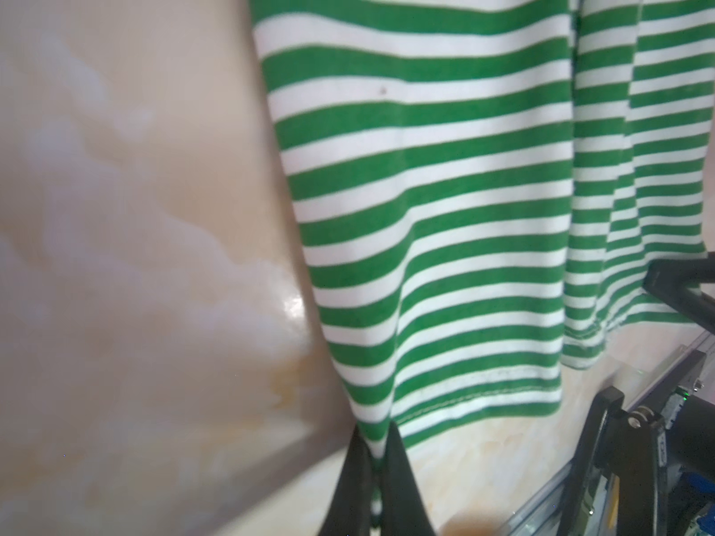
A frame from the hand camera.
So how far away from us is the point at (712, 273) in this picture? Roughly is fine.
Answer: Around 0.13 m.
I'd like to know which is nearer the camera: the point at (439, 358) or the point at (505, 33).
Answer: The point at (505, 33).
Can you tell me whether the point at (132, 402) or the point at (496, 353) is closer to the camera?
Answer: The point at (132, 402).
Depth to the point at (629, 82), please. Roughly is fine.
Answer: Around 0.08 m.
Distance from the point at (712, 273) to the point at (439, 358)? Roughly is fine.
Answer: Around 0.14 m.
